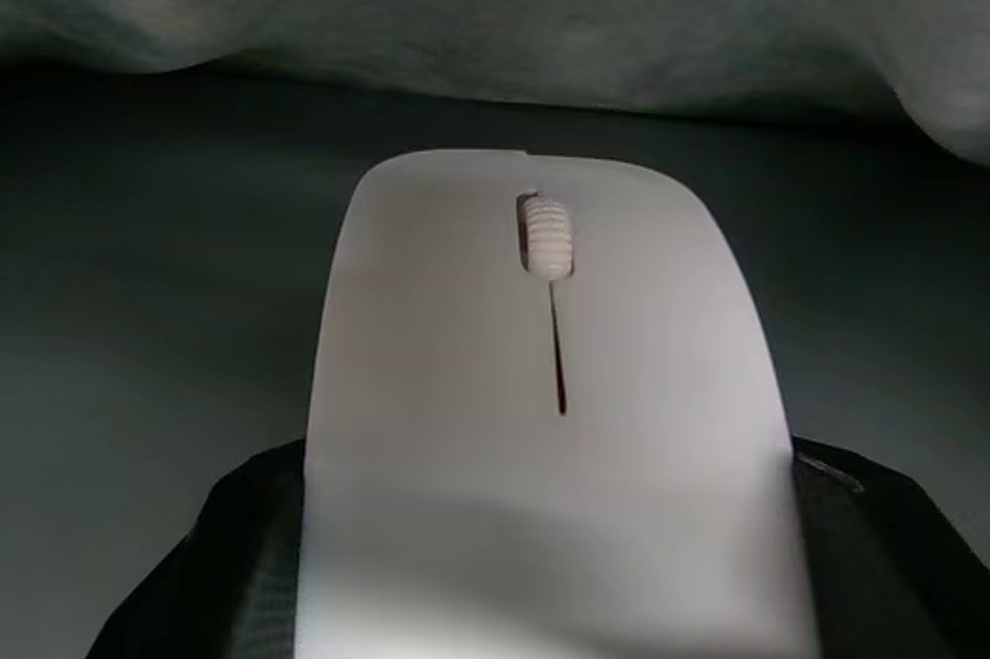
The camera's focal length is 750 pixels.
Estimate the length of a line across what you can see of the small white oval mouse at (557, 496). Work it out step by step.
Real size ≈ 5.4 cm
Opposite edges: (307, 496), (792, 496)
Apparent size = 792 − 307 = 485 px
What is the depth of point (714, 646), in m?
0.07
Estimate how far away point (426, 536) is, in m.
0.08
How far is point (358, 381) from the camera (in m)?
0.09
